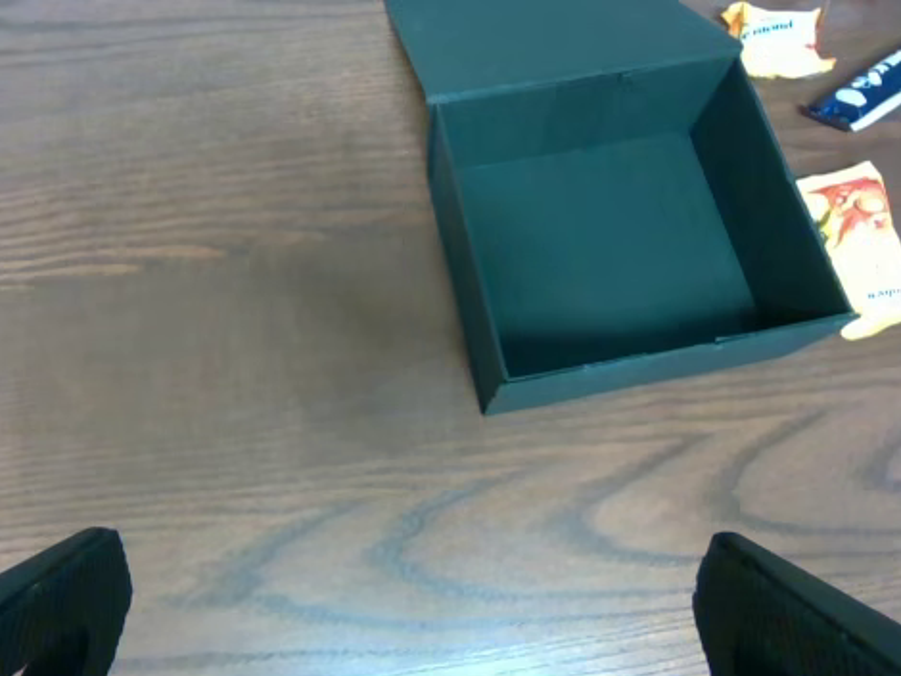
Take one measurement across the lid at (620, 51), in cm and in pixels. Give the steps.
Actual span: about 20.9 cm
Opposite edges: (407, 51), (739, 51)
Span in pixels = 739 - 407 = 332 px
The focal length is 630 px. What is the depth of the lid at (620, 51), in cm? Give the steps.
Depth = focal length * actual span / span in pixels = 630 * 20.9 / 332 = 39.7 cm
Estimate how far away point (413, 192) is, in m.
0.445
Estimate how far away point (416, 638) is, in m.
0.357
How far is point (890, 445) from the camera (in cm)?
38.7
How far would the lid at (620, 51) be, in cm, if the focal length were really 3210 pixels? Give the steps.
Depth = focal length * actual span / span in pixels = 3210 * 20.9 / 332 = 202.1 cm
